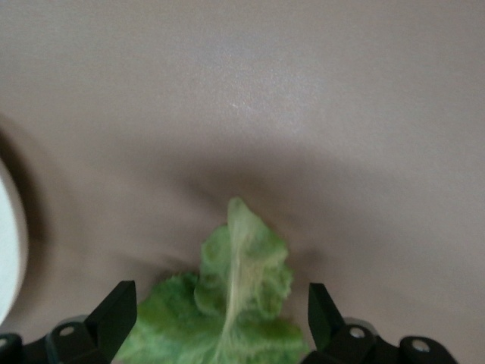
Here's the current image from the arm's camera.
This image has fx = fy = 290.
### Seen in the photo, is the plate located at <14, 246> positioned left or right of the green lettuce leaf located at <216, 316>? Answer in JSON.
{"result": "left"}

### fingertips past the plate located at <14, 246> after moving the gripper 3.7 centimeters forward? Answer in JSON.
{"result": true}

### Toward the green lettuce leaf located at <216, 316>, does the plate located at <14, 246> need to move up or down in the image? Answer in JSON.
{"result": "down"}

